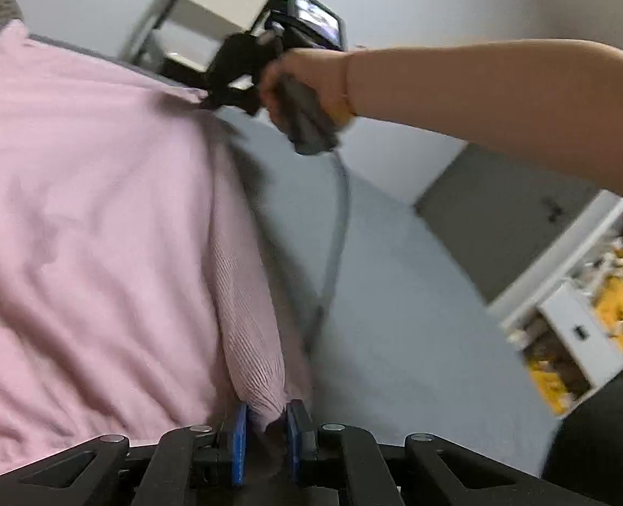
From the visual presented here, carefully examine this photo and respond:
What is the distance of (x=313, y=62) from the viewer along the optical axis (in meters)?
0.34

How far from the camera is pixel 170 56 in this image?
1177mm

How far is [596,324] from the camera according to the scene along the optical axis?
223.1cm

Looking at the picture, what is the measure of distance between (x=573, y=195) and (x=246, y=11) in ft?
6.93

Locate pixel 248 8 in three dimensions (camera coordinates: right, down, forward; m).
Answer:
(-0.213, -0.952, 1.378)

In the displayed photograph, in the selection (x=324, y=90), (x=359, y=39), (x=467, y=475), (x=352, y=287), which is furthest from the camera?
(x=359, y=39)

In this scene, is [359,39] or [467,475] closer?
[467,475]

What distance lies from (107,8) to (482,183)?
2354 mm

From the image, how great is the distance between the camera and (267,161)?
1.786ft

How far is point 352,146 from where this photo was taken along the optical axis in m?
2.19

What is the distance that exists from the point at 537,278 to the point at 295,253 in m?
2.46

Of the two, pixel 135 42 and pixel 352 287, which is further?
pixel 135 42

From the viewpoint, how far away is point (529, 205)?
2.38 metres

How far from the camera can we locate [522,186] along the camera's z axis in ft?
7.93

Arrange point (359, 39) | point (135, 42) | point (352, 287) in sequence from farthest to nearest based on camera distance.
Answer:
1. point (359, 39)
2. point (135, 42)
3. point (352, 287)

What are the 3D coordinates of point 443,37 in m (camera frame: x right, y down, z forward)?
(0.715, -1.167, 1.916)

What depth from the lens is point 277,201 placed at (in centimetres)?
45.5

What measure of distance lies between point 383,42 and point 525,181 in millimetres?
1294

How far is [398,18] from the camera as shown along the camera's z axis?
1744 millimetres

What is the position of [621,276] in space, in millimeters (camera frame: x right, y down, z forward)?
(2147, 59, 2263)

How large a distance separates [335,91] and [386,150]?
82.45 inches

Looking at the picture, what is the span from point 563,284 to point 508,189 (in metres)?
0.73

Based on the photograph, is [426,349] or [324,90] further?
[426,349]
